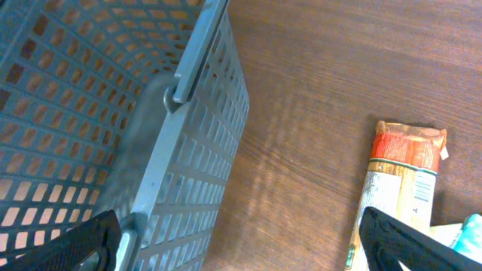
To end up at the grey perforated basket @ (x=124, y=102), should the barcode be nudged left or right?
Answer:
left
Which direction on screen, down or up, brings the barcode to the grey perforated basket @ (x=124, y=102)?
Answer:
up
